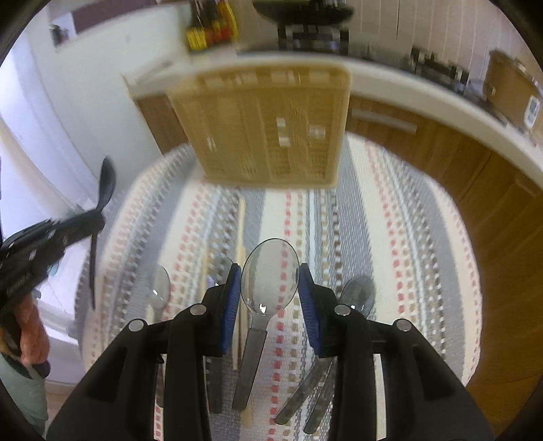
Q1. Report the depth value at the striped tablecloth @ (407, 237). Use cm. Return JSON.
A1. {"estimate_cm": 21.6}

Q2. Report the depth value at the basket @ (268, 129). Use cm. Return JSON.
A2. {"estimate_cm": 20.7}

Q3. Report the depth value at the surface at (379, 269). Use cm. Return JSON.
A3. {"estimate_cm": 20.2}

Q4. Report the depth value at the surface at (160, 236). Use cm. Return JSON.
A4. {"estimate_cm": 25.6}

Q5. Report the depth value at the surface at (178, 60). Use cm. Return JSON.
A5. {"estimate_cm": 50.9}

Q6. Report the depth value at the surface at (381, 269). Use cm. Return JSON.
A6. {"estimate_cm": 20.2}

